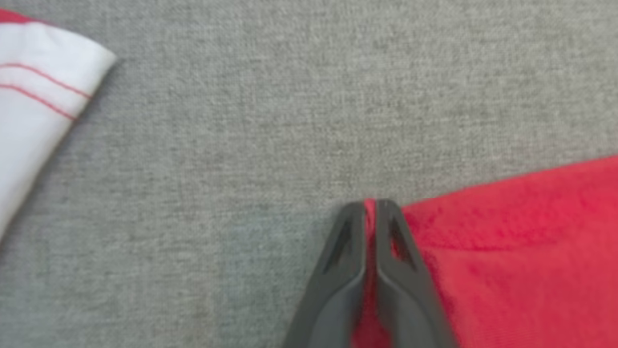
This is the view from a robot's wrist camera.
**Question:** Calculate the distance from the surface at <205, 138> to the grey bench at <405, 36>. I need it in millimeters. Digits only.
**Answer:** 54

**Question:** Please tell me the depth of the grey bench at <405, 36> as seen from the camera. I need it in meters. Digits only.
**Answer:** 0.09

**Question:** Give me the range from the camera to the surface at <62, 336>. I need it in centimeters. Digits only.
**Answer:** 9

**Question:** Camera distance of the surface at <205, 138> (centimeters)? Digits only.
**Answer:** 10

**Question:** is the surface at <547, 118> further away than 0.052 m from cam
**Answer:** yes

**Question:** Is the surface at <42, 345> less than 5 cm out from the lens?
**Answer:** no

